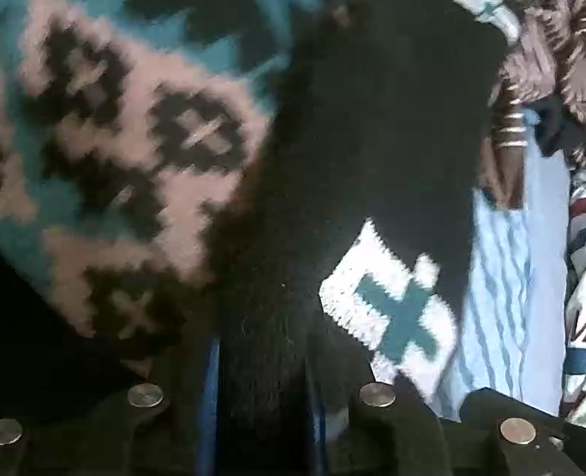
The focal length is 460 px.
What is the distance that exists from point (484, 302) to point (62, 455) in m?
0.38

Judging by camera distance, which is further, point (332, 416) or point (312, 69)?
point (312, 69)

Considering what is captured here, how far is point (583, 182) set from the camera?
0.71 m

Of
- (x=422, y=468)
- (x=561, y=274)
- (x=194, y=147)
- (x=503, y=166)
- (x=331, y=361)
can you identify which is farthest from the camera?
(x=561, y=274)

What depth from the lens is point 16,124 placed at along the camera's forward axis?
0.319 feet

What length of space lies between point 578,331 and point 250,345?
2.217 ft

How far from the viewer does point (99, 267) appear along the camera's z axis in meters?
0.11

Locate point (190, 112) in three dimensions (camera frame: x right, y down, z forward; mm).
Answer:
(-31, -38, 133)

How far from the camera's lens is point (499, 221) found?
1.411ft

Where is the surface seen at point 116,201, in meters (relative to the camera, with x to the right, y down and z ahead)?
(-0.047, -0.009, 0.116)

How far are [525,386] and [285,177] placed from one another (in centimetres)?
47.4

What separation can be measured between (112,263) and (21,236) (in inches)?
1.00

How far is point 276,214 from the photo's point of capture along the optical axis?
0.452 feet

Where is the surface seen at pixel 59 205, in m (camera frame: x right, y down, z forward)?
(-0.059, -0.007, 0.105)

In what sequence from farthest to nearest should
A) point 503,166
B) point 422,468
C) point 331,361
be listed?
point 503,166, point 331,361, point 422,468

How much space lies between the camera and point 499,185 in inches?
16.24

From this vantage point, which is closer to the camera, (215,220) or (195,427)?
(195,427)

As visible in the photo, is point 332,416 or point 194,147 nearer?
point 332,416

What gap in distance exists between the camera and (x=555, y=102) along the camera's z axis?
20.82 inches

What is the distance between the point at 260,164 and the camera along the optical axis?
0.15m

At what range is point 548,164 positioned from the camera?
0.63 metres

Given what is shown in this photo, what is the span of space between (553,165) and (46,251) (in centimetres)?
74.4

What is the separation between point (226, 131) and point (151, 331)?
66mm
